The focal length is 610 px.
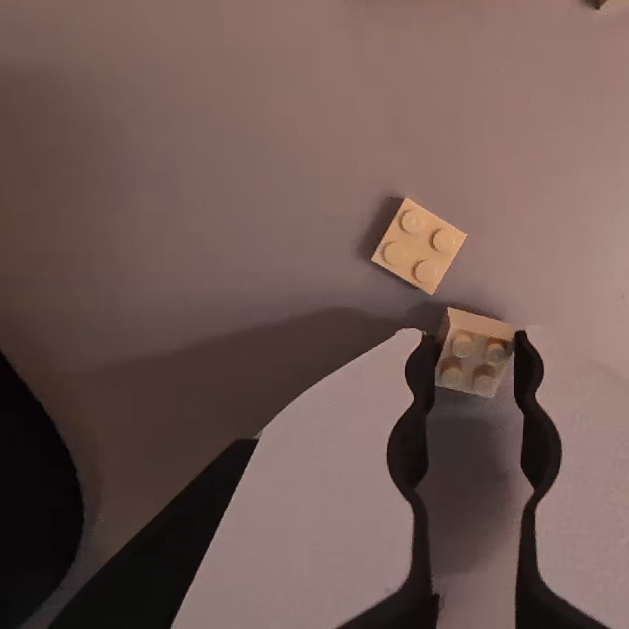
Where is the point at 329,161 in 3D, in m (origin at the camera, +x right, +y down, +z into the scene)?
(0.006, -0.034, 0.149)

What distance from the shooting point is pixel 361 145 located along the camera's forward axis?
0.484 feet

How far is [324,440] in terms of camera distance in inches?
3.77

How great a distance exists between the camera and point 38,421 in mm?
166

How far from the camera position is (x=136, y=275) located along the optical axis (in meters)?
0.161

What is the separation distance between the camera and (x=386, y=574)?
71mm

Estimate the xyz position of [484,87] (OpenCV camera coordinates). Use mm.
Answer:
(40, -52, 141)

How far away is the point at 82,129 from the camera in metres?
0.157

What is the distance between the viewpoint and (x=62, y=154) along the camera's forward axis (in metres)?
0.159

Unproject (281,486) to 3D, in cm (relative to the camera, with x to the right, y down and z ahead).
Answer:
(-0.4, 2.5, 8.8)

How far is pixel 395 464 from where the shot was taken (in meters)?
0.094

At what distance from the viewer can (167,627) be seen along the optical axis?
0.071 metres
